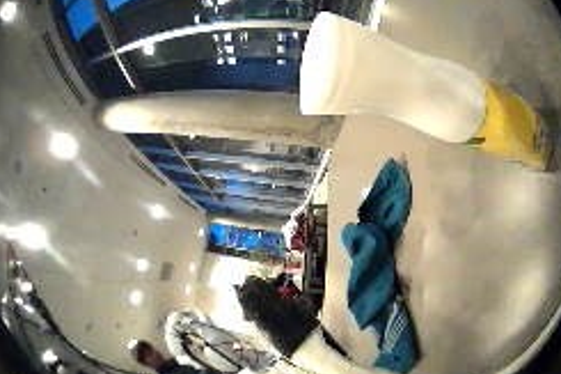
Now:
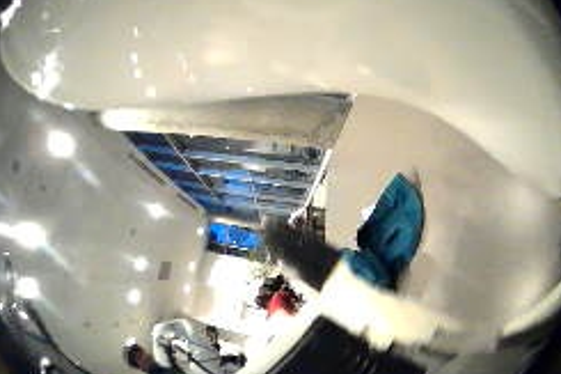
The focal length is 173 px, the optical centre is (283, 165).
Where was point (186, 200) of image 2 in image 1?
[186, 201]
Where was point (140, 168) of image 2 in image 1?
[140, 169]
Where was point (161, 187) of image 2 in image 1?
[161, 187]
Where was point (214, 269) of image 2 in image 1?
[214, 270]
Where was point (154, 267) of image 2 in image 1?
[155, 267]
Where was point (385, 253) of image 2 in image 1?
[383, 225]
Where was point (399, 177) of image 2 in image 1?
[391, 161]
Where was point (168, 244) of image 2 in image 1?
[169, 245]
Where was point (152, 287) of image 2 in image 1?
[154, 288]
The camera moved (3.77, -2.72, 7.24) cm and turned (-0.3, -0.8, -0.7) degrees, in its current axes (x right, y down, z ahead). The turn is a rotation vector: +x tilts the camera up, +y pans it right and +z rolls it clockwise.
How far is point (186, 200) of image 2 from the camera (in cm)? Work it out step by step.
In image 1: (186, 201)
Lens distortion: too large to triangulate
Depth: about 503.7 cm
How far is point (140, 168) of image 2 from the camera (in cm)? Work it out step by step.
In image 1: (140, 169)
Lens distortion: too large to triangulate
Depth: about 324.8 cm
